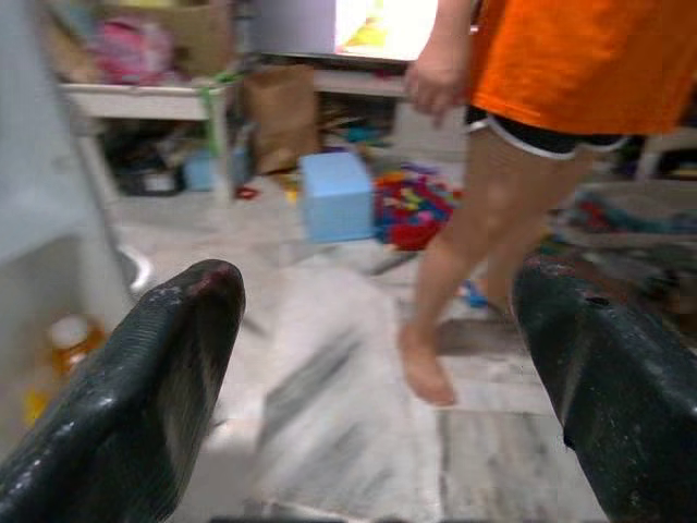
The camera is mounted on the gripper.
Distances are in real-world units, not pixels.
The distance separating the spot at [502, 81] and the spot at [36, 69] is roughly 51.8 cm.
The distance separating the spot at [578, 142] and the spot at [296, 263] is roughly 83.0 cm.
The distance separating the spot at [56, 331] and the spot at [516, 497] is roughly 80.9 cm.
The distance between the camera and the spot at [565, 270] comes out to 8.8 cm.
